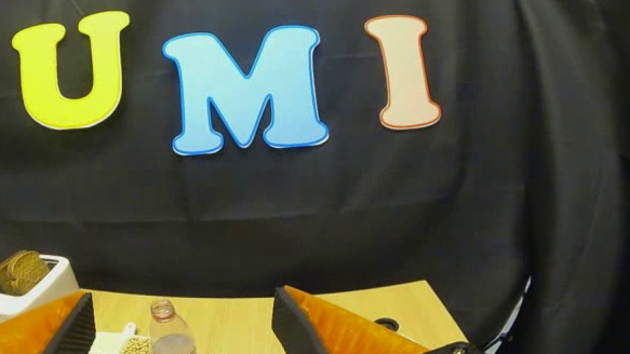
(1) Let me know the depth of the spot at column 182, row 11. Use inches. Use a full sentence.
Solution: The spot at column 182, row 11 is at a depth of 28.4 inches.
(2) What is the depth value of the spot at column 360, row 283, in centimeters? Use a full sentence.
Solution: Measured from the camera, the spot at column 360, row 283 is 91.3 centimeters away.
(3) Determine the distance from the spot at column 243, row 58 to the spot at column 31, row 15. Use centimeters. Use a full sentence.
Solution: The real-world distance between the spot at column 243, row 58 and the spot at column 31, row 15 is approximately 58.8 centimeters.
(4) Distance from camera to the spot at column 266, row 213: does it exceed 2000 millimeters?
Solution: no
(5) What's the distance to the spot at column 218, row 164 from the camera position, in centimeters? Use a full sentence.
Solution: The camera is separated from the spot at column 218, row 164 by 80.2 centimeters.
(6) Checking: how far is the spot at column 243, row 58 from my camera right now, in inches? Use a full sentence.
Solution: The camera is separated from the spot at column 243, row 58 by 30.3 inches.
